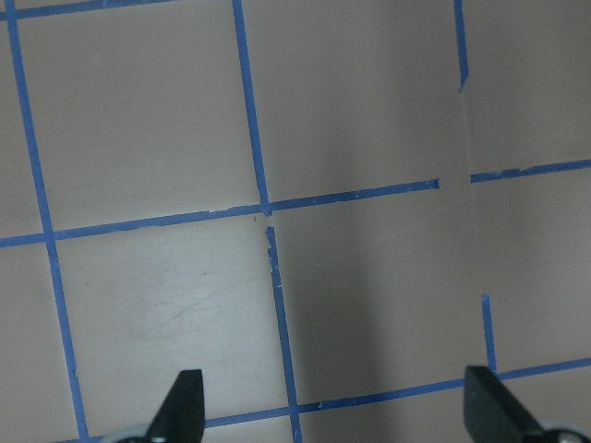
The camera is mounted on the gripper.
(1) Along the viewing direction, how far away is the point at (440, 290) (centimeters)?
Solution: ~49.7 centimeters
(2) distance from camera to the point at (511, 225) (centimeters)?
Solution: ~49.6 centimeters
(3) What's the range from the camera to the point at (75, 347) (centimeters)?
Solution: ~47.6 centimeters
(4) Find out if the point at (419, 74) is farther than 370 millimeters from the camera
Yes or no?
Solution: yes
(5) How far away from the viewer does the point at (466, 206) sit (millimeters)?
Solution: ~492 millimeters
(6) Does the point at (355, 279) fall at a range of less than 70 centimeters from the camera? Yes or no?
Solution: yes
